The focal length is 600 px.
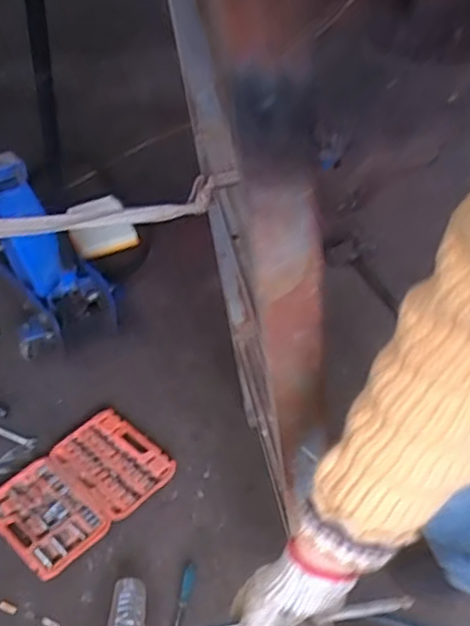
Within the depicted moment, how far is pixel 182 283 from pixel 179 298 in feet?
0.145

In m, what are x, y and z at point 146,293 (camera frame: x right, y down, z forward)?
(-0.248, -0.044, 1.688)

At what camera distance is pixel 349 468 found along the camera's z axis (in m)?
0.450

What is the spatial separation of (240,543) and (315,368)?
0.699 m

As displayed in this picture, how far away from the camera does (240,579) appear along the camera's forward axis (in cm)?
109.9

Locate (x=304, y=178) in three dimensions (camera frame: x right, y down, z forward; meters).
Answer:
(0.043, -0.086, 0.464)

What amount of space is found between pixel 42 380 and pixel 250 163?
115.6 cm

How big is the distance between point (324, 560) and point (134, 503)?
33.09 inches

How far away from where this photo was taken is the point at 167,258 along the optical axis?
174.4cm

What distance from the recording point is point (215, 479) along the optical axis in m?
1.290

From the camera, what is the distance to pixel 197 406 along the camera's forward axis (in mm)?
1425

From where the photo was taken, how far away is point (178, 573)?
1.115 metres

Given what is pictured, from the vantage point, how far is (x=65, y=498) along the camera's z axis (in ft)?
3.941

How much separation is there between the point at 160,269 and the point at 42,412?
552 millimetres

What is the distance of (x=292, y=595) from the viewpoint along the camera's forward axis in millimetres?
476

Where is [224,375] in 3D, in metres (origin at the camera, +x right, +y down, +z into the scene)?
(-0.030, 0.156, 1.470)

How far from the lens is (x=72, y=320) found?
1.487 m
